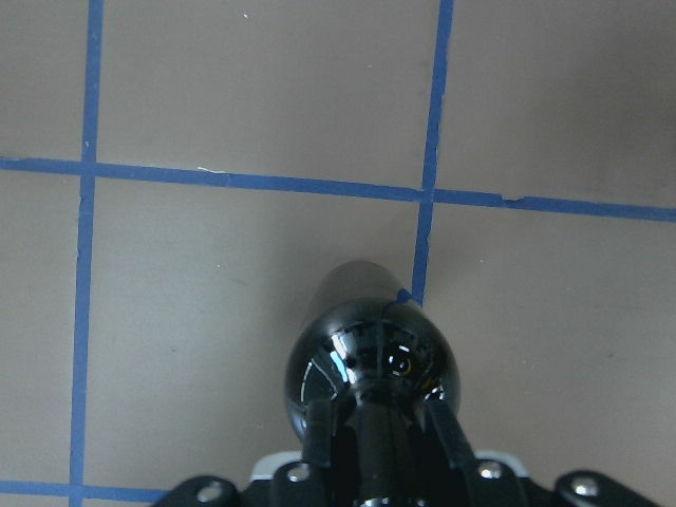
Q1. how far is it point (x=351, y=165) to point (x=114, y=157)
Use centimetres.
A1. 16.7 centimetres.

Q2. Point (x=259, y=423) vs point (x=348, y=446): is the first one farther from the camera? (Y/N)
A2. Y.

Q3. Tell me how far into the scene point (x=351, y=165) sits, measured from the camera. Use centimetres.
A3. 35.0 centimetres.

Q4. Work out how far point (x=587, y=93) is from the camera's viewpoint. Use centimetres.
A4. 35.2 centimetres.

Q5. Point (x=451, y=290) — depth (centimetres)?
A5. 36.1 centimetres.

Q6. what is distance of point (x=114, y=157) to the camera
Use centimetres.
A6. 34.5 centimetres.

